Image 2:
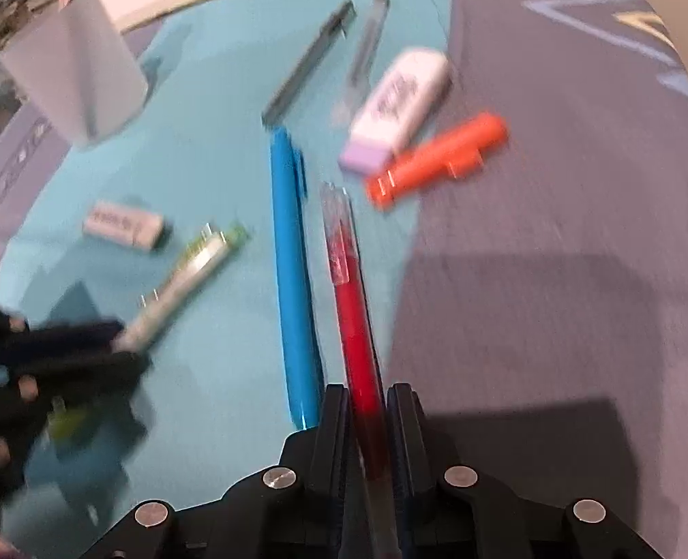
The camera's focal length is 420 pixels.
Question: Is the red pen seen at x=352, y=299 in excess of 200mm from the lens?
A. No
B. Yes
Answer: A

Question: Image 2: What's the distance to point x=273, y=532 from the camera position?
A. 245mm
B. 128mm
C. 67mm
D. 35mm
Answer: C

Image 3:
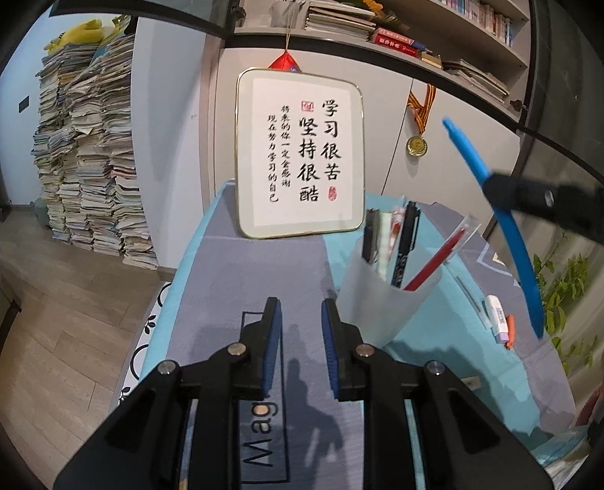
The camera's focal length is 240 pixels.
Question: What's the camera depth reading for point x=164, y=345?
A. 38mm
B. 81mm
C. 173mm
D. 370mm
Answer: C

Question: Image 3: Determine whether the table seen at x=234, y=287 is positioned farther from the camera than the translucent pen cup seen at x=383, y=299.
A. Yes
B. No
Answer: A

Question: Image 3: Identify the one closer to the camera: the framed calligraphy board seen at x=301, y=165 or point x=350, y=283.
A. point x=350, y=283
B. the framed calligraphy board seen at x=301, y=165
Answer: A

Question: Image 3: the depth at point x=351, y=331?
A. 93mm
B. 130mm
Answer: A

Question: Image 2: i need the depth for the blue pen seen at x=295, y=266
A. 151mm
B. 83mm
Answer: A

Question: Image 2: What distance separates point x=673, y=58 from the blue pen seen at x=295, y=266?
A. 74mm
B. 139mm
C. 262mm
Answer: C

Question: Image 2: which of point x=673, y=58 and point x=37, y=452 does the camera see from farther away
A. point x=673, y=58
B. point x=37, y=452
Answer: A

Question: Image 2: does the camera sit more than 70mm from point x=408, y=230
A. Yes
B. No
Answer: A

